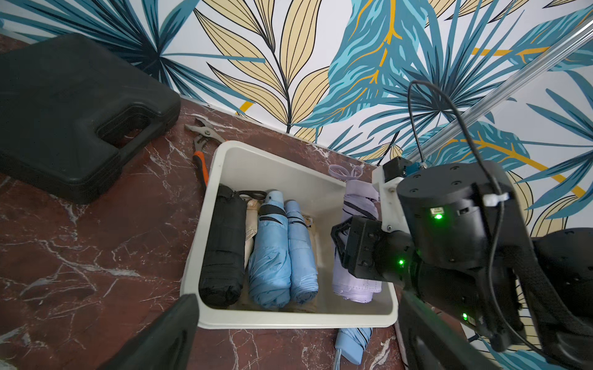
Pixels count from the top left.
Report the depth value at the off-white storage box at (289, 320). 8.4 inches
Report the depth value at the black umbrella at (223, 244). 10.1 inches
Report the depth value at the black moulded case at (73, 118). 11.0 inches
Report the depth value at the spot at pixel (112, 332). 9.7 inches
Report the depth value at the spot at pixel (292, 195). 15.5 inches
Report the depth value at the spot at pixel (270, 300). 10.8 inches
